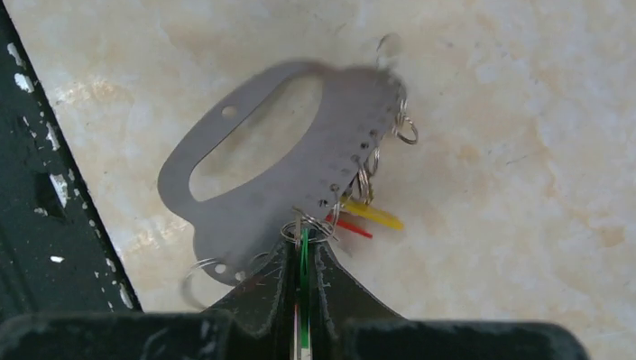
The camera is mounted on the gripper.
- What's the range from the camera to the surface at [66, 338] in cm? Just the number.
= 3.2
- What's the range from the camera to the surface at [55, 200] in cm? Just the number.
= 20.1
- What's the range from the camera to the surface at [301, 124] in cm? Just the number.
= 22.9
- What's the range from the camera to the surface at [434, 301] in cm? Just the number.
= 22.9
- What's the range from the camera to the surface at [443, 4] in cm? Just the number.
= 25.4
